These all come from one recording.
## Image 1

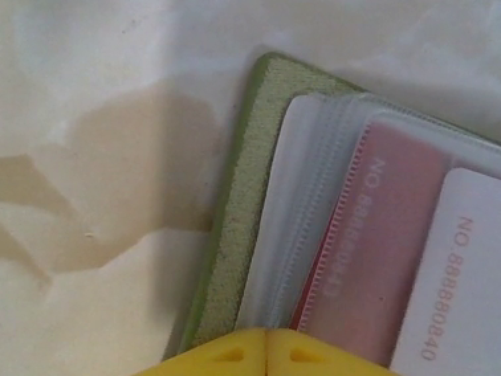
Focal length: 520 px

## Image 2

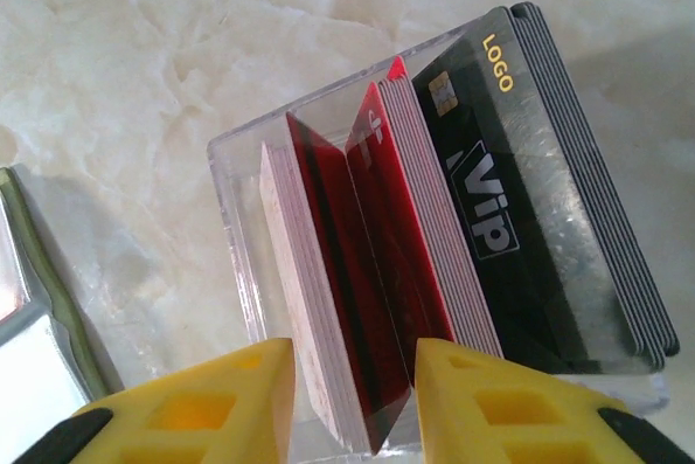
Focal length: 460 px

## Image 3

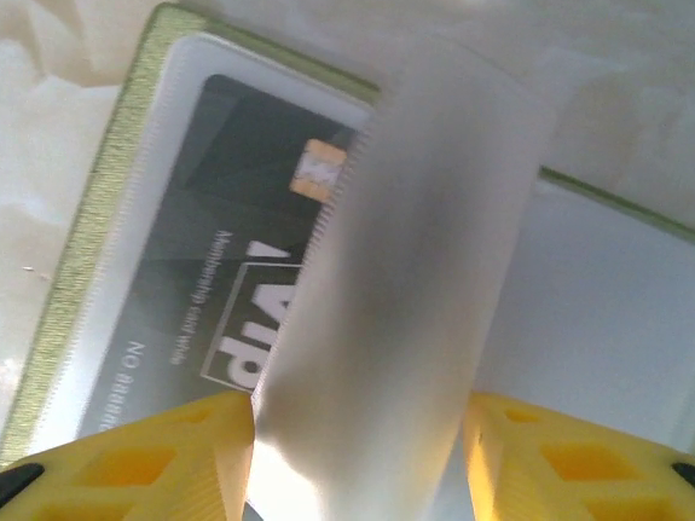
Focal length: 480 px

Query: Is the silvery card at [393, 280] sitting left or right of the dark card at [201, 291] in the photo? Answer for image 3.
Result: right
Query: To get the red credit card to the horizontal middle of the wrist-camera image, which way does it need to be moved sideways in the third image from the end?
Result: left
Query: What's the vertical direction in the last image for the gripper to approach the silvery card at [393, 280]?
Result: up
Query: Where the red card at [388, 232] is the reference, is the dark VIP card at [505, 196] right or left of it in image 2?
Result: right
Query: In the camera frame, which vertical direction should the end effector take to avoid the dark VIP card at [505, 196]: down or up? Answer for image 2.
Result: down
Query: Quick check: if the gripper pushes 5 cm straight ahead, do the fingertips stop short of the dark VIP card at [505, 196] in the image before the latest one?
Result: no
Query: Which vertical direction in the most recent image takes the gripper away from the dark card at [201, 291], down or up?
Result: down
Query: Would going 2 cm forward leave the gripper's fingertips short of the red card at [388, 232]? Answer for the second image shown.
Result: yes
